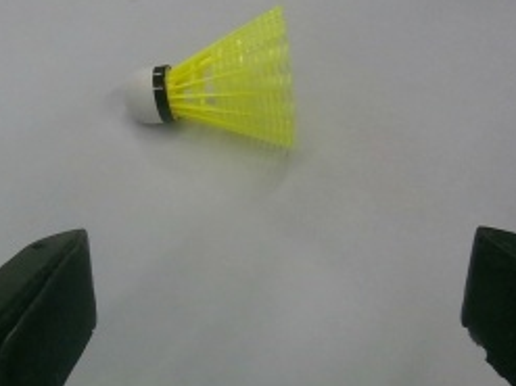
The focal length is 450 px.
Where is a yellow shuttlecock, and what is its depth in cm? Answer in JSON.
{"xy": [226, 90], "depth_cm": 20.0}
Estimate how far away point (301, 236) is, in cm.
20.7
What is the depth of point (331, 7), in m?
0.30
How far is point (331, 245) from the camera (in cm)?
20.7
